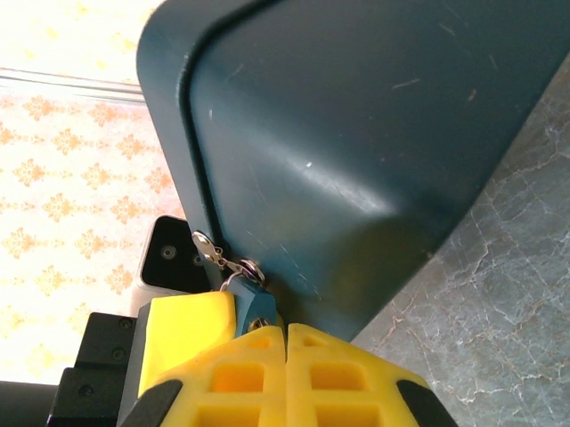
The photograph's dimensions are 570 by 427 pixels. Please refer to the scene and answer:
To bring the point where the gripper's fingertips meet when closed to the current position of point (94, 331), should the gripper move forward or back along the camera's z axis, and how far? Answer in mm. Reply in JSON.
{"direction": "forward", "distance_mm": 66}

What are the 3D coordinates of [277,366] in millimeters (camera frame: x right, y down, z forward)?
(-2, 31, 69)

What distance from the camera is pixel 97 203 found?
0.708 meters

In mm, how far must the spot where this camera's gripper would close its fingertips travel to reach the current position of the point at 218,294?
38

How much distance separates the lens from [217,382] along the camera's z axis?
0.071 metres

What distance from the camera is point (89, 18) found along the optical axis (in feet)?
1.880

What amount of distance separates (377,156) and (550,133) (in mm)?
143

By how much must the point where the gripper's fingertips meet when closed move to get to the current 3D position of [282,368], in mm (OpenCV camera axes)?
(-2, -4, -25)

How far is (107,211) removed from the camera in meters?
0.710

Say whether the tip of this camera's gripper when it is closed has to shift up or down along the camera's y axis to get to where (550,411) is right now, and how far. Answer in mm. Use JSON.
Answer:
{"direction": "down", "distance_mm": 53}

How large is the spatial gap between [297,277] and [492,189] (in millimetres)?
137

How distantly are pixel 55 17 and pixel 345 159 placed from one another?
2.347 ft

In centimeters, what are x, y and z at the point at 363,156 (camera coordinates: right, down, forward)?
(1.3, -1.0, 6.1)

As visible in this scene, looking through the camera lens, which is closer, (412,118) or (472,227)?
(412,118)

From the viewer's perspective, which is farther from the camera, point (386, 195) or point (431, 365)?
point (431, 365)

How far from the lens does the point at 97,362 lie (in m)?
0.152

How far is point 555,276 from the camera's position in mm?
152

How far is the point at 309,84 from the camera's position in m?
0.066

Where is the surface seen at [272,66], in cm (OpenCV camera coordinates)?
(-0.3, -2.8, 6.8)

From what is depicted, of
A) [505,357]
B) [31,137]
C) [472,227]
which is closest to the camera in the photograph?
[505,357]

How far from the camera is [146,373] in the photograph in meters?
0.110

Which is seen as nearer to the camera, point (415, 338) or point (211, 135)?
point (211, 135)

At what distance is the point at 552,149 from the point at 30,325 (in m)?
0.793

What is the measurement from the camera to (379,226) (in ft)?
0.213

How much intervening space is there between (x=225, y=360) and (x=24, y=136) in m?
0.831

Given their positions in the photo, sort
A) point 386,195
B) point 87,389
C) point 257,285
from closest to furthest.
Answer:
point 386,195 < point 257,285 < point 87,389

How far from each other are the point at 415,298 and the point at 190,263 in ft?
0.510
